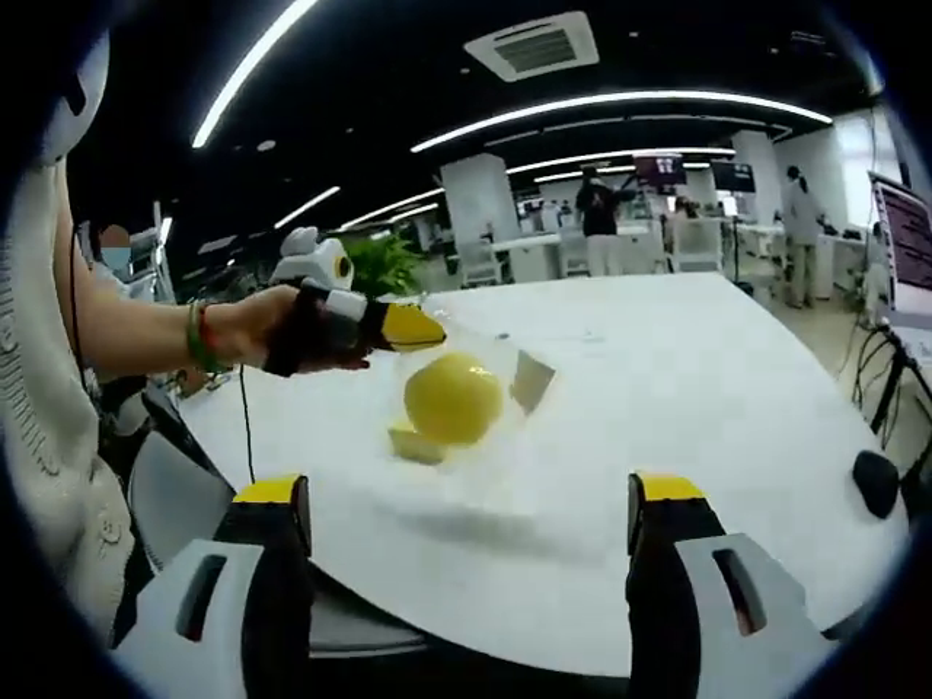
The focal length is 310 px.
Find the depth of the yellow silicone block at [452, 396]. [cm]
23.3 centimetres.

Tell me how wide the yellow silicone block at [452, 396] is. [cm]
7.1 centimetres.

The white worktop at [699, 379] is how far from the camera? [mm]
372 millimetres.

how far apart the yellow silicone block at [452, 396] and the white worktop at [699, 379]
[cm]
39.3 centimetres.

